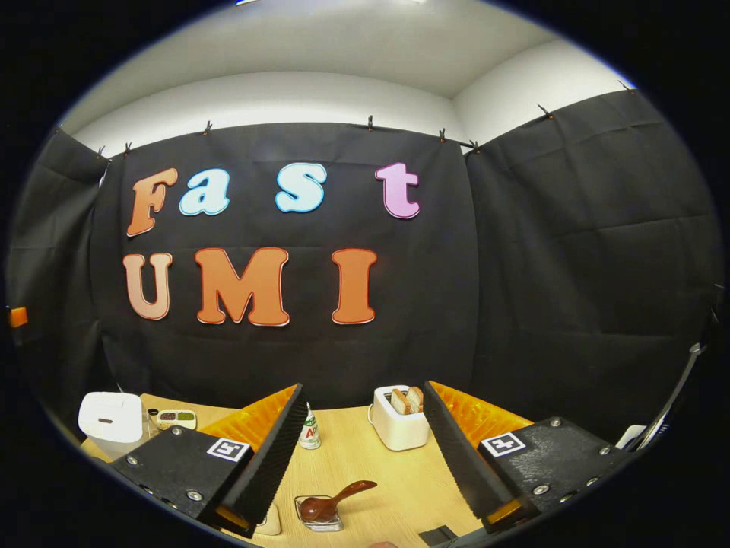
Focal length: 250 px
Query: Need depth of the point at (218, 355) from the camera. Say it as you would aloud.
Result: seven hundred seventy millimetres
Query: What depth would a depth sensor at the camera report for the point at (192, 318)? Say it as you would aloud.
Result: seven hundred forty-nine millimetres
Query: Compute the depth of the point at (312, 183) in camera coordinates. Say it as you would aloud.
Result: eight hundred sixty-five millimetres
